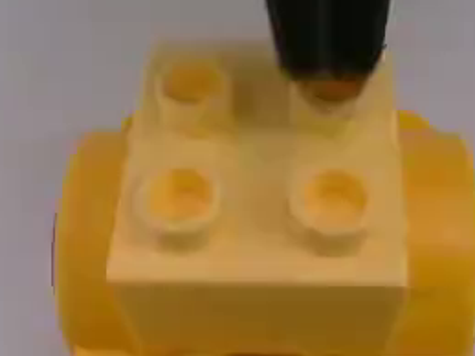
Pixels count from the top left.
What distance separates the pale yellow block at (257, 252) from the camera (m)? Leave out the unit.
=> 0.08
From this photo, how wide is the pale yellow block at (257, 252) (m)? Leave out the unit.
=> 0.03
